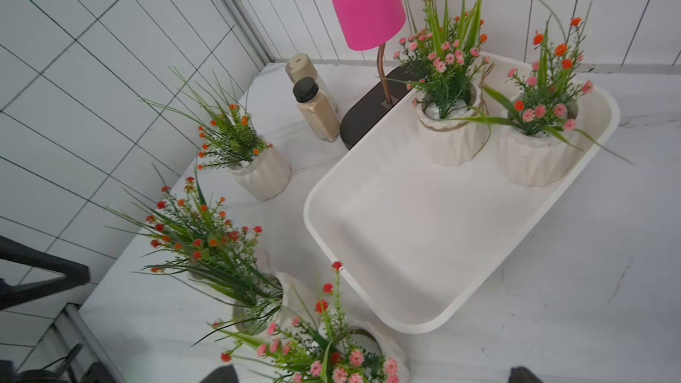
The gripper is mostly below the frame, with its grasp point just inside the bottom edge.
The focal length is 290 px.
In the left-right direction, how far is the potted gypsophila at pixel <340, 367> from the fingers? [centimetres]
Measured left/right from the fingertips, the potted gypsophila at pixel <340, 367> sits 2.3 cm to the left.

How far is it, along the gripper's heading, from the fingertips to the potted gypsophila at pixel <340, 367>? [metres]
The approach depth from the fingertips to the potted gypsophila at pixel <340, 367> is about 0.079 m.

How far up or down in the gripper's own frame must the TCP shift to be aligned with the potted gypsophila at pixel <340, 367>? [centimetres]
The TCP, moving up or down in the gripper's own frame to center on the potted gypsophila at pixel <340, 367>, needs to go 9.6 cm down.

